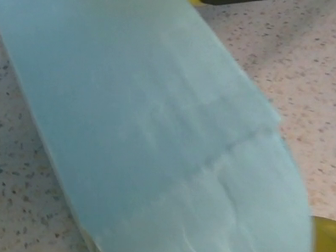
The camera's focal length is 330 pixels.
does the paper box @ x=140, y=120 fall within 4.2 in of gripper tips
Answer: yes
